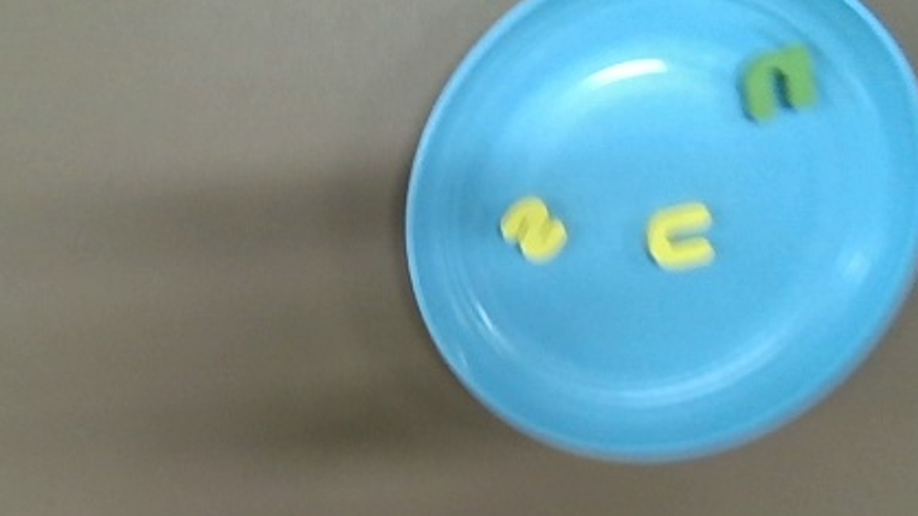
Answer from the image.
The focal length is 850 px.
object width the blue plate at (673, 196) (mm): 196
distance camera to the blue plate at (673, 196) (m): 0.338
